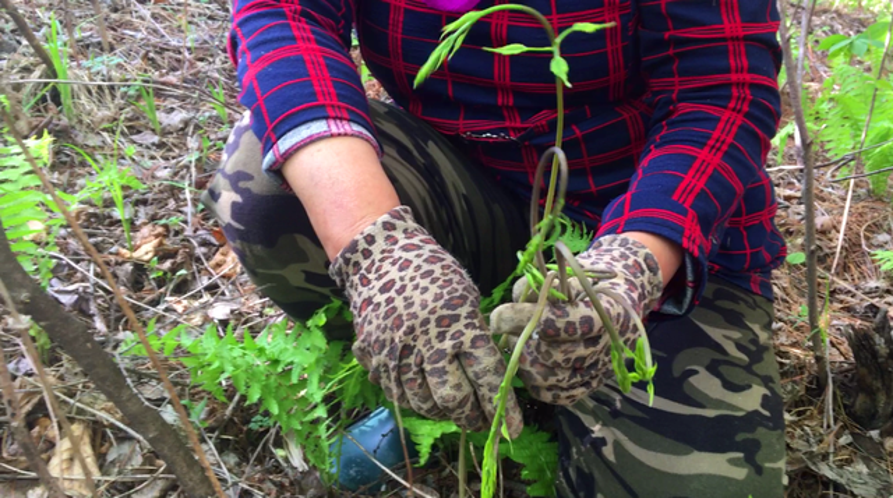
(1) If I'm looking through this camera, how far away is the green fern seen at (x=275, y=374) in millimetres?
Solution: 738
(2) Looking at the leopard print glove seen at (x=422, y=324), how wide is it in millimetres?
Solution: 101
